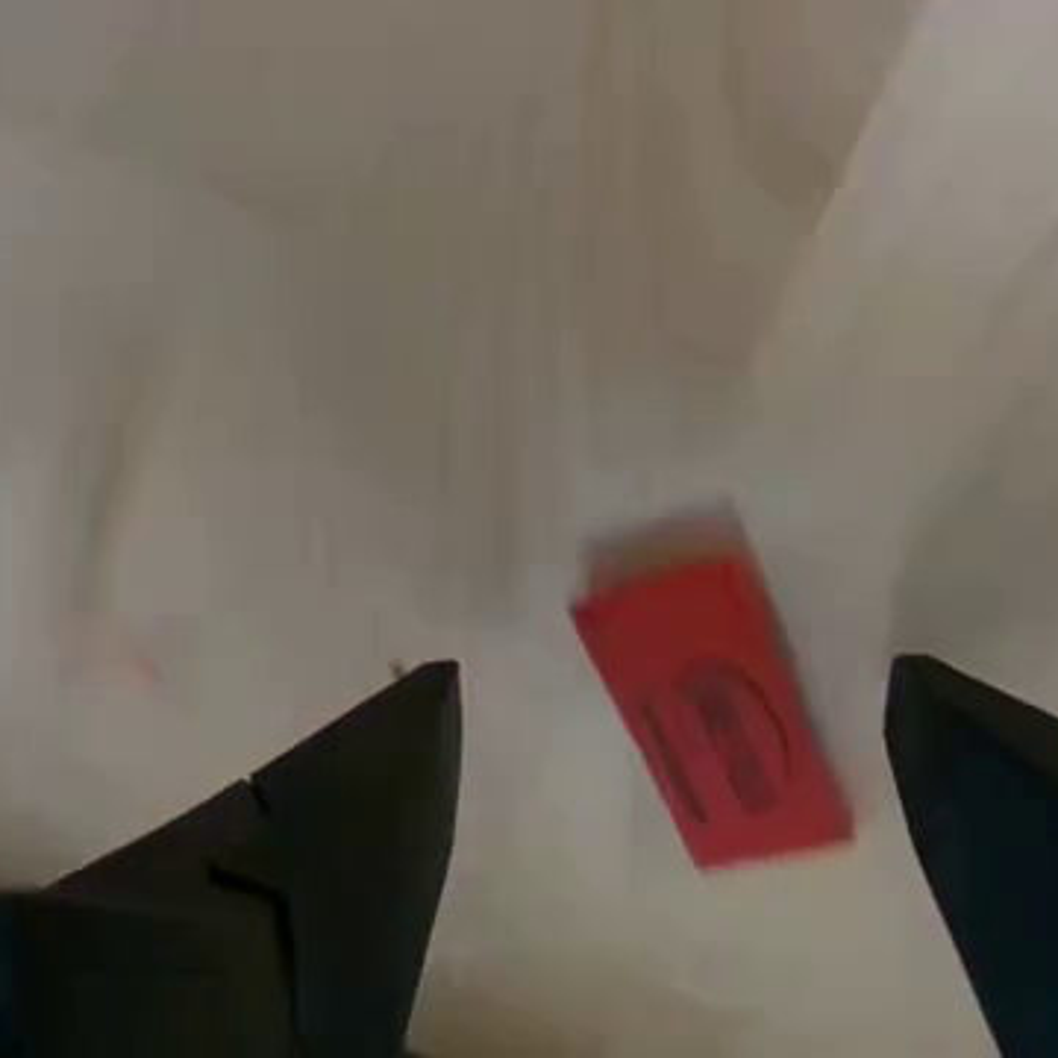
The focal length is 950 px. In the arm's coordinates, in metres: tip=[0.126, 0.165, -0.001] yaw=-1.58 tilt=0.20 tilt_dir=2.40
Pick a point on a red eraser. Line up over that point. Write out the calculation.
Red eraser: at (709, 721)
Spot straight below the gripper: (676, 653)
Gap right in the picture ≈ 0.004 m
Gap up in the picture ≈ -0.009 m
Picture right, in the arm's axes = (cos(yaw), sin(yaw)) = (cos(-1.58), sin(-1.58)) = (-0.009, -1.000)
Picture up, in the arm's axes = (-sin(yaw), cos(yaw)) = (1.000, -0.009)
Move = gap right × picture right + gap up × picture up = 0.004 × (-0.009, -1.000) + (-0.009) × (1.000, -0.009) = (-0.009, -0.004) m
Goal = tip + move = (0.126, 0.165) + (-0.009, -0.004) = (0.117, 0.161) m
Distance to move = √((-0.009)² + (-0.004)²) = 0.010 m
Lined up before the move (within 0.02 m)? 0.010 < 0.02, so yes
